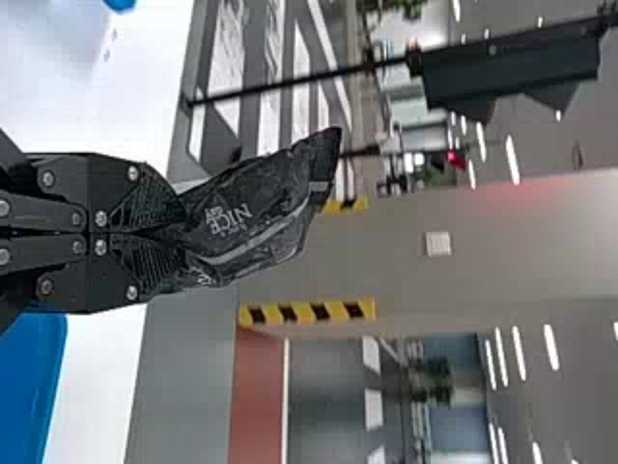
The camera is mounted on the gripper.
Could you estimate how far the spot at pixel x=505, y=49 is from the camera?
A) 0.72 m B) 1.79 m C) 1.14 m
B) 1.79 m
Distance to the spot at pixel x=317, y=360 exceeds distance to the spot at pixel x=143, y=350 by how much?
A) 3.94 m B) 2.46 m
B) 2.46 m
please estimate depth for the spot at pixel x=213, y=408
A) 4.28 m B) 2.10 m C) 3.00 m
B) 2.10 m
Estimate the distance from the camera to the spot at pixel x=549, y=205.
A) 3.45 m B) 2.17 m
B) 2.17 m
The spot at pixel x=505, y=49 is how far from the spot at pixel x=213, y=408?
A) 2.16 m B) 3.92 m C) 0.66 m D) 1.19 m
A) 2.16 m
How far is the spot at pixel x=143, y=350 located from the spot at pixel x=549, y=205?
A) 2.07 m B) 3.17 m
A) 2.07 m
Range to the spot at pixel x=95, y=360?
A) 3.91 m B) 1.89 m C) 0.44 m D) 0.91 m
C) 0.44 m
